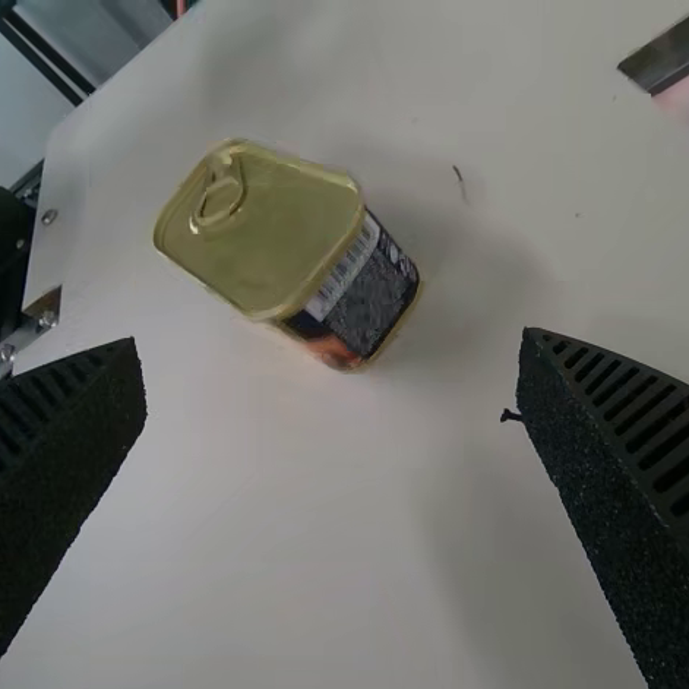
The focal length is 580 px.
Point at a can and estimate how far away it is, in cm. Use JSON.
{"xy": [274, 230], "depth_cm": 19.8}
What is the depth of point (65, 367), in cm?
10.5
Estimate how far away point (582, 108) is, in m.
0.214
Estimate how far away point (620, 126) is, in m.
0.201
